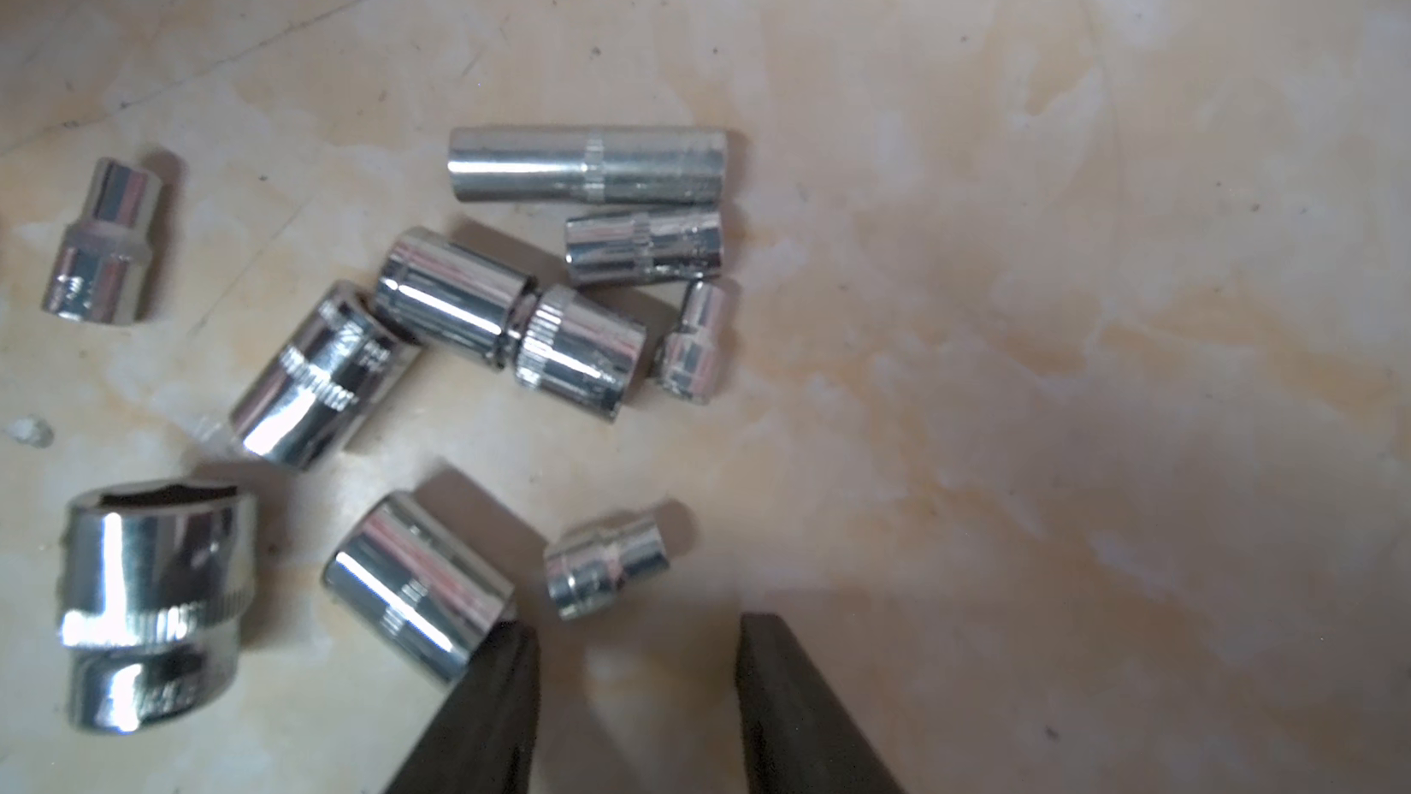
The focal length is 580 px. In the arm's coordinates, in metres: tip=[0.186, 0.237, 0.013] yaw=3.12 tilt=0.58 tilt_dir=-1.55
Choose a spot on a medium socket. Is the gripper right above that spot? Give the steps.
Medium socket: at (427, 589)
Where the gripper would land: (633, 648)
Gap right in the picture ~ -0.032 m
Gap up in the picture ~ 0.012 m
Picture right, in the arm's axes = (cos(yaw), sin(yaw)) = (cos(3.12), sin(3.12)) = (-1.000, 0.022)
Picture up, in the arm's axes = (-sin(yaw), cos(yaw)) = (-0.022, -1.000)
Move = gap right * picture right + gap up * picture up = -0.032 * (-1.000, 0.022) + 0.012 * (-0.022, -1.000) = (0.032, -0.013) m
Goal = tip + move = (0.186, 0.237) + (0.032, -0.013) = (0.218, 0.224) m
Distance to move = sqrt(0.032**2 + (-0.013)**2) = 0.035 m
Lined up (within 0.02 m)? 0.035 >= 0.02, so no
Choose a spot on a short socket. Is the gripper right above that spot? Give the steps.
Short socket: at (608, 560)
Where the gripper would land: (633, 648)
Gap right in the picture ~ -0.003 m
Gap up in the picture ~ 0.016 m
Picture right, in the arm's axes = (cos(yaw), sin(yaw)) = (cos(3.12), sin(3.12)) = (-1.000, 0.022)
Picture up, in the arm's axes = (-sin(yaw), cos(yaw)) = (-0.022, -1.000)
Move = gap right * picture right + gap up * picture up = -0.003 * (-1.000, 0.022) + 0.016 * (-0.022, -1.000) = (0.003, -0.016) m
Goal = tip + move = (0.186, 0.237) + (0.003, -0.016) = (0.189, 0.221) m
Distance to move = sqrt(0.003**2 + (-0.016)**2) = 0.016 m
Lined up (within 0.02 m)? 0.016 < 0.02, so yes
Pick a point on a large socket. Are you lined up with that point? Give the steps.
Large socket: at (151, 605)
Where the gripper would land: (633, 648)
Gap right in the picture ~ -0.068 m
Gap up in the picture ~ 0.013 m
Picture right, in the arm's axes = (cos(yaw), sin(yaw)) = (cos(3.12), sin(3.12)) = (-1.000, 0.022)
Picture up, in the arm's axes = (-sin(yaw), cos(yaw)) = (-0.022, -1.000)
Move = gap right * picture right + gap up * picture up = -0.068 * (-1.000, 0.022) + 0.013 * (-0.022, -1.000) = (0.068, -0.014) m
Goal = tip + move = (0.186, 0.237) + (0.068, -0.014) = (0.254, 0.223) m
Distance to move = sqrt(0.068**2 + (-0.014)**2) = 0.069 m
Lined up (within 0.02 m)? 0.069 >= 0.02, so no
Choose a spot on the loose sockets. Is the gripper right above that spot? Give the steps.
Loose sockets: at (507, 322)
Where the gripper would land: (633, 648)
Gap right in the picture ~ -0.020 m
Gap up in the picture ~ 0.052 m
Picture right, in the arm's axes = (cos(yaw), sin(yaw)) = (cos(3.12), sin(3.12)) = (-1.000, 0.022)
Picture up, in the arm's axes = (-sin(yaw), cos(yaw)) = (-0.022, -1.000)
Move = gap right * picture right + gap up * picture up = -0.020 * (-1.000, 0.022) + 0.052 * (-0.022, -1.000) = (0.019, -0.052) m
Goal = tip + move = (0.186, 0.237) + (0.019, -0.052) = (0.205, 0.185) m
Distance to move = sqrt(0.019**2 + (-0.052)**2) = 0.055 m
Lined up (within 0.02 m)? 0.055 >= 0.02, so no
